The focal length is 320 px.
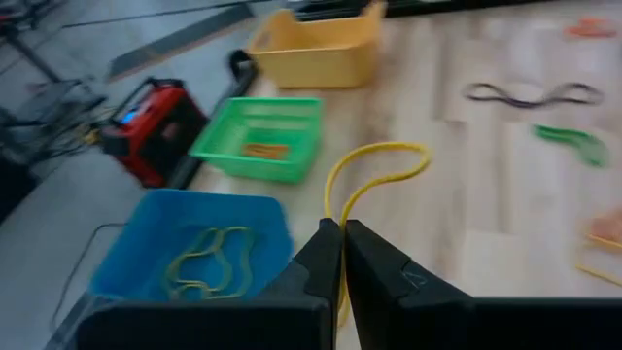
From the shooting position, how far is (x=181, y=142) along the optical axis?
1717 mm

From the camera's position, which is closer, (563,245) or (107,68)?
(563,245)

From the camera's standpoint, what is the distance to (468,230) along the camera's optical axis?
31.2cm

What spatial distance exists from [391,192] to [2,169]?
252.9 centimetres

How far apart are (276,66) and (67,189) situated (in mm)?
2129

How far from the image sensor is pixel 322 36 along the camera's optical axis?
570mm

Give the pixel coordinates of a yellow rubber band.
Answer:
(374,175)

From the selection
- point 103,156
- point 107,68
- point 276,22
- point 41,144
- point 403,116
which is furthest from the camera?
point 107,68

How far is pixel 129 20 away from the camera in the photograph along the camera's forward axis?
3.649 meters

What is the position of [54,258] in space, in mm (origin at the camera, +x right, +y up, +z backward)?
(-1365, -423, -1642)

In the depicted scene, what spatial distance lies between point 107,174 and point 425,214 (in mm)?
2156

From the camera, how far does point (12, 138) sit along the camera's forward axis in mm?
2206

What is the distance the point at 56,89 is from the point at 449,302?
352.2cm

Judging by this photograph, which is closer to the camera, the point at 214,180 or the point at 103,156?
the point at 214,180

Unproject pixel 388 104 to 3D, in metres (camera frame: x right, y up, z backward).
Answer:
(0.108, 0.106, -0.455)

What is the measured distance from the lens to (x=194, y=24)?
3.087m

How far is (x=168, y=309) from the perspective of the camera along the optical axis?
0.114ft

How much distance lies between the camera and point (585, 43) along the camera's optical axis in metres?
0.426
